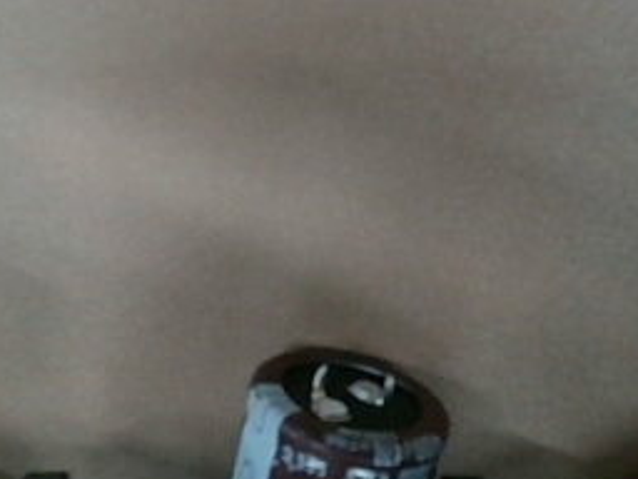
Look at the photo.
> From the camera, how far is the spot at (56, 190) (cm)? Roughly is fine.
15 centimetres
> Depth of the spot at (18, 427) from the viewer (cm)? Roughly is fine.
16 centimetres
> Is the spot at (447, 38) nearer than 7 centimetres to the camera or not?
no
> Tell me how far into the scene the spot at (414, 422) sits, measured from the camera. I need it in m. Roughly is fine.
0.14 metres
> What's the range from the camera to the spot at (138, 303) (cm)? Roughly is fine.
16 centimetres
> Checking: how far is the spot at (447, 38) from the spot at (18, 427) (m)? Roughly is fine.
0.10 metres
